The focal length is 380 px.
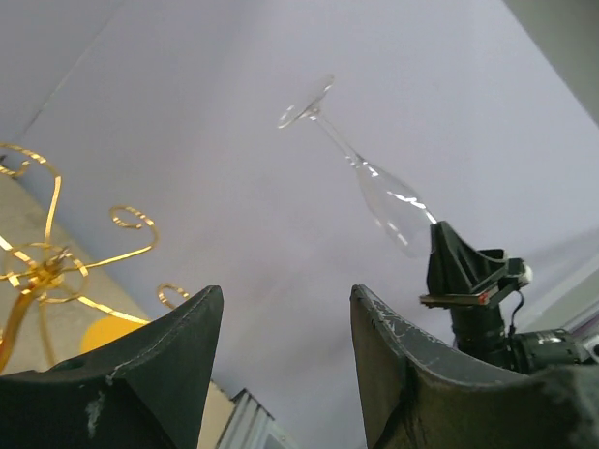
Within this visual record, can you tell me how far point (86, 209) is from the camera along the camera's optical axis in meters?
0.81

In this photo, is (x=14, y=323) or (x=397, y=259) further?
(x=397, y=259)

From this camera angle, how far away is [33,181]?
82.6 cm

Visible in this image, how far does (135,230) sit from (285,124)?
0.39m

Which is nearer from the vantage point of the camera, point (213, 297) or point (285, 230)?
point (213, 297)

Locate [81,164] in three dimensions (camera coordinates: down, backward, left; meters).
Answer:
(-0.128, -0.803, 0.462)

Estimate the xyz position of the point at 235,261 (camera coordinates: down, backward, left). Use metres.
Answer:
(0.077, -0.784, 0.132)

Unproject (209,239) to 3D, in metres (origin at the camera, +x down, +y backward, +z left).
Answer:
(0.031, -0.784, 0.186)

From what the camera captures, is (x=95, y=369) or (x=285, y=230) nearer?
(x=95, y=369)

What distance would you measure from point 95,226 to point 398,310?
26.41 inches

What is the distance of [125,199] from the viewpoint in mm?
797

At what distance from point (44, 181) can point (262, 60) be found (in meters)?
0.54

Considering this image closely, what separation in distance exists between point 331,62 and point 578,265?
65.4 centimetres

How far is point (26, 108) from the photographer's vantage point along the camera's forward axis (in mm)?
767

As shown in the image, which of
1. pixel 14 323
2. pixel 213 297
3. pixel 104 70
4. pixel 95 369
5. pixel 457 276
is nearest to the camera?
pixel 95 369

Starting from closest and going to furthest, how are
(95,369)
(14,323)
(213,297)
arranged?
(95,369) → (213,297) → (14,323)

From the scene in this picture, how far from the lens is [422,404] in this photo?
2.39 inches

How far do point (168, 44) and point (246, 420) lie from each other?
77.6 centimetres

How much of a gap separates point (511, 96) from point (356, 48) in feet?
1.00

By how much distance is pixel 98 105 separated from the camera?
78.0 cm

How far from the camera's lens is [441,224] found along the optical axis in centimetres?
39.9

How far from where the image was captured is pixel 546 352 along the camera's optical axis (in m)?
0.40

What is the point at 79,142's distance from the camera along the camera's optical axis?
79.8 centimetres
